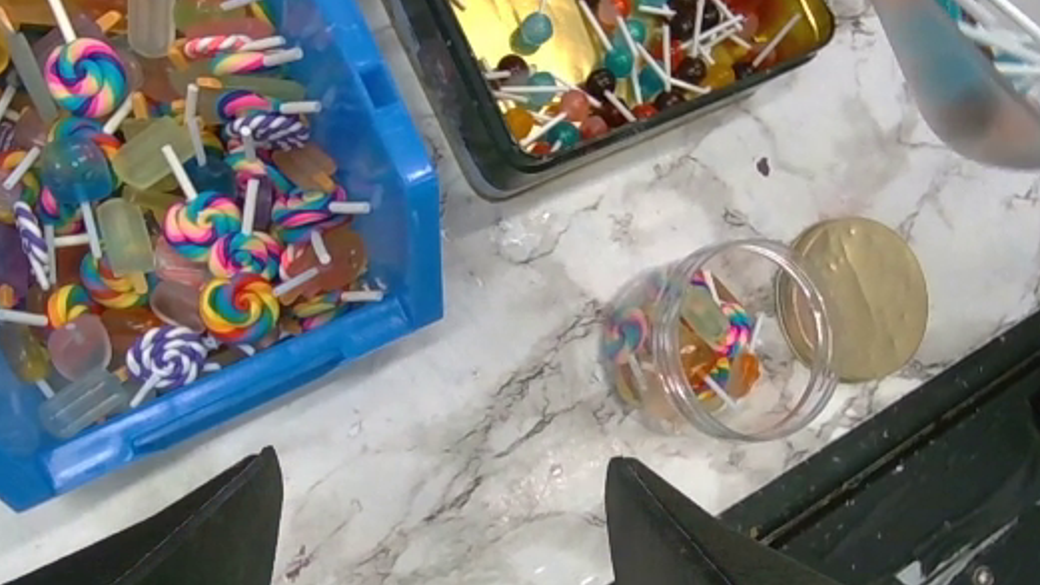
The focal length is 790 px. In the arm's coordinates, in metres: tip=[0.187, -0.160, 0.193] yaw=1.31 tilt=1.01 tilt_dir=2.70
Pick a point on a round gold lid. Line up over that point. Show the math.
Round gold lid: at (867, 274)
Going straight down, the gripper lands at: (339, 468)
Offset right in the image ~ 0.260 m
Offset up in the image ~ 0.095 m
Image right, in the arm's axes = (cos(yaw), sin(yaw)) = (cos(1.31), sin(1.31)) = (0.258, 0.966)
Image up, in the arm's axes = (-sin(yaw), cos(yaw)) = (-0.966, 0.258)
Move = offset right * image right + offset up * image up = 0.260 * (0.258, 0.966) + 0.095 * (-0.966, 0.258) = (-0.025, 0.276) m
Target = tip + move = (0.187, -0.160) + (-0.025, 0.276) = (0.162, 0.116) m
Length of the move = sqrt((-0.025)**2 + 0.276**2) = 0.277 m
Lined up before moving (within 0.02 m)? 0.277 >= 0.02, so no
